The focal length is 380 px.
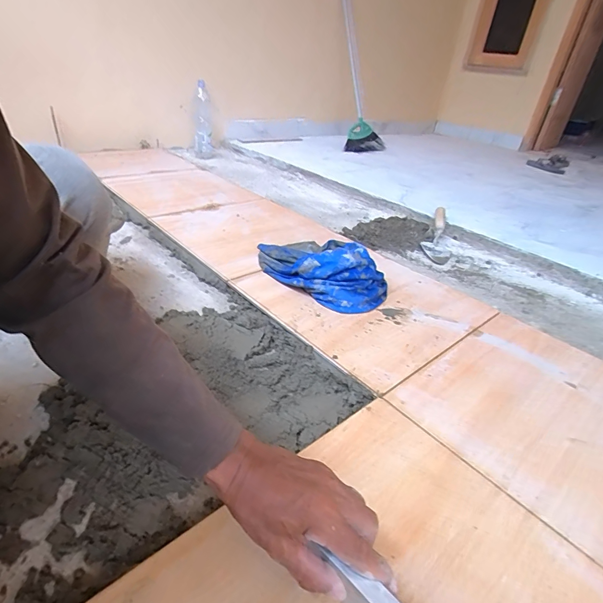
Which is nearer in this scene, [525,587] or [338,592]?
[338,592]

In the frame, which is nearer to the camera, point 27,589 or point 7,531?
point 27,589

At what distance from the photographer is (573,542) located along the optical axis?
0.386 m

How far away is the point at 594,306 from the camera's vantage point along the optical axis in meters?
0.901

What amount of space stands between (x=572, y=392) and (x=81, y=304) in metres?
0.668

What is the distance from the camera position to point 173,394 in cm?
30.7

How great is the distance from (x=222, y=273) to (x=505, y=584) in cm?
65.9

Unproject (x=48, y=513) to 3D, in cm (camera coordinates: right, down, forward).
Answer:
(-26.2, 22.0, 39.1)

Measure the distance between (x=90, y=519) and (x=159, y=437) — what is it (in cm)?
17.7

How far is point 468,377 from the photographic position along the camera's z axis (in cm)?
59.4

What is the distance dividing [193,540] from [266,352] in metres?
0.317

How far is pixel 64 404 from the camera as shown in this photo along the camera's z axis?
0.484 metres

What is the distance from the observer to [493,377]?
60.1cm

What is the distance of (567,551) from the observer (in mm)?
378

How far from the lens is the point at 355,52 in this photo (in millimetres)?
2162

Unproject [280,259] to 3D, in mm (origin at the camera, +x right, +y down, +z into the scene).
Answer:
(-47, -94, 845)

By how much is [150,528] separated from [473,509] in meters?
0.338

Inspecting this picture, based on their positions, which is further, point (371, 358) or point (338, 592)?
point (371, 358)

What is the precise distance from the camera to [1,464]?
430mm

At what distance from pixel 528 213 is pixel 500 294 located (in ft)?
1.907

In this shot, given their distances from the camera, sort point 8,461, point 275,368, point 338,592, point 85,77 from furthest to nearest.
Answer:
point 85,77 > point 275,368 > point 8,461 > point 338,592

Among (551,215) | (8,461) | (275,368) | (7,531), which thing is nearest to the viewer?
(7,531)

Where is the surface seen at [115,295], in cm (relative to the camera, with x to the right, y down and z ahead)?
(-15.4, -0.5, 31.3)
